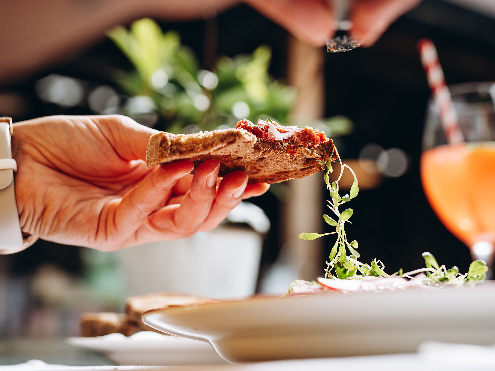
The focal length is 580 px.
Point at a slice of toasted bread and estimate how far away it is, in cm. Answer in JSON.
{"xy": [241, 153], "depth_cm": 31.0}
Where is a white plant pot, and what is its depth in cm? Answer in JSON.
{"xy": [195, 265], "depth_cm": 53.4}
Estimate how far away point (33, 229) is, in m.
0.383
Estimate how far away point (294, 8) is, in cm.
52.3
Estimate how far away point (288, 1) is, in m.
0.521
